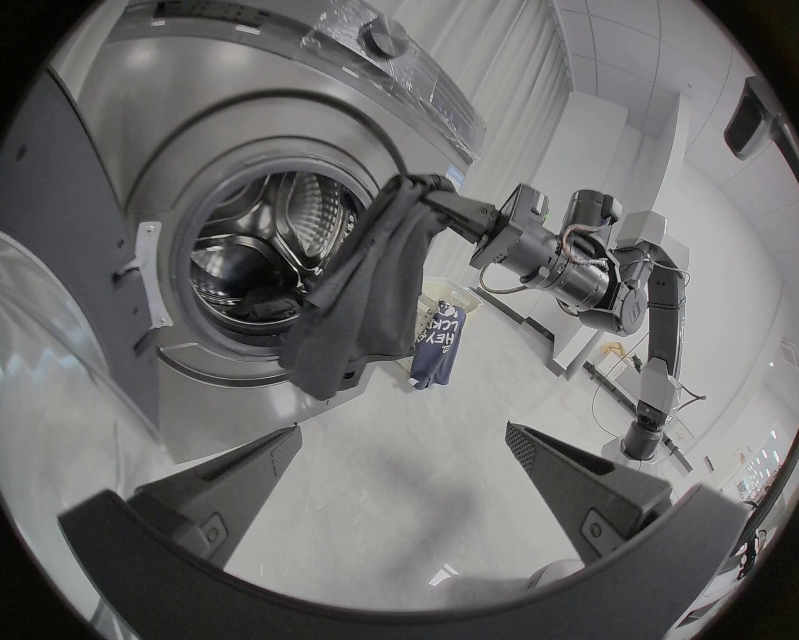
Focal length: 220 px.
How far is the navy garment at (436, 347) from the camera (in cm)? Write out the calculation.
True size: about 33.3 cm
Edge pixels: (425, 389), (449, 303)
Size in the image = sqrt((449 - 425)^2 + (389 - 303)^2) = 89 px
Distance from the camera = focal length * true size / size in the image = 220 * 33.3 / 89 = 82.3 cm
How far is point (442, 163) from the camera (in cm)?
32.8
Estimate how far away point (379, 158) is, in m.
0.264
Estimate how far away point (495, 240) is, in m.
0.175
